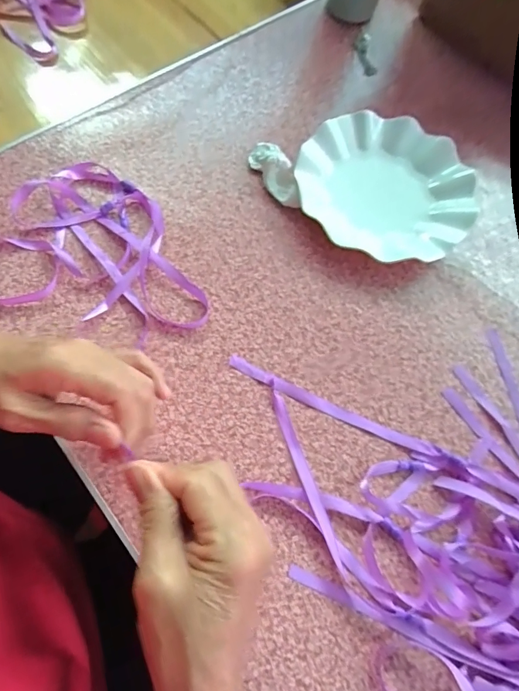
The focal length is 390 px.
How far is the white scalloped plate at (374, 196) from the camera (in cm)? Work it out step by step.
Endpoints: (295, 180), (477, 180)
Physical size ≈ 19.2 cm
Size in pixels = 477 − 295 = 182 px
Distance = focal length × physical size ÷ size in pixels = 390 × 19.2 ÷ 182 = 41.1 cm
